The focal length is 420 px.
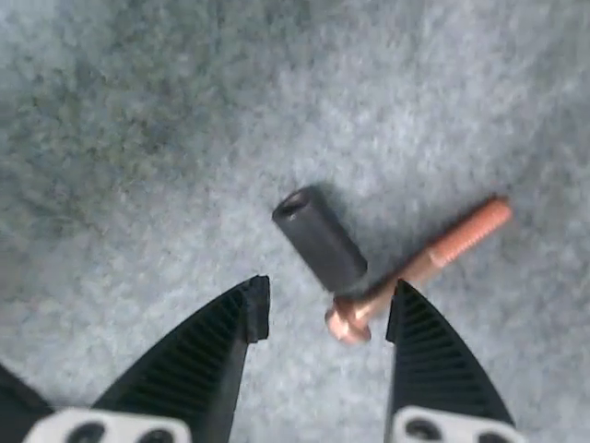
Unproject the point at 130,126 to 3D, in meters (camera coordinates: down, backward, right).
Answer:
(-0.028, -0.134, -0.051)

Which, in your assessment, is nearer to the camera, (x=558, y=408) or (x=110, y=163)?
(x=110, y=163)

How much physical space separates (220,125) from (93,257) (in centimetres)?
7.3

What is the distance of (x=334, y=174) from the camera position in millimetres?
141

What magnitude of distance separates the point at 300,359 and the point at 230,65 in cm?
12.3

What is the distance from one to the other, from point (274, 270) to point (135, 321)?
63 mm

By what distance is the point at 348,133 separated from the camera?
13.3 centimetres

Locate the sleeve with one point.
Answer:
[320, 242]

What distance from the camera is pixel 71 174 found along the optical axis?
0.143 metres

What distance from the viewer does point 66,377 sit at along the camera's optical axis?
188 mm

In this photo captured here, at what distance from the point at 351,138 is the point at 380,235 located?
3.8 centimetres

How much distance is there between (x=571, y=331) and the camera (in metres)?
0.171

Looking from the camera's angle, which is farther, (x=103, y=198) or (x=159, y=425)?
(x=103, y=198)

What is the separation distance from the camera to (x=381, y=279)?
161 mm

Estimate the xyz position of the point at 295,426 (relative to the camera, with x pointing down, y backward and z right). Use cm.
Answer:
(10.1, -20.2, 0.2)

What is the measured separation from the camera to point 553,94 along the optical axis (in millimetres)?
126

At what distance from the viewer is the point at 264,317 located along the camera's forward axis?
11.9cm

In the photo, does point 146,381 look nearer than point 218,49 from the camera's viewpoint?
Yes
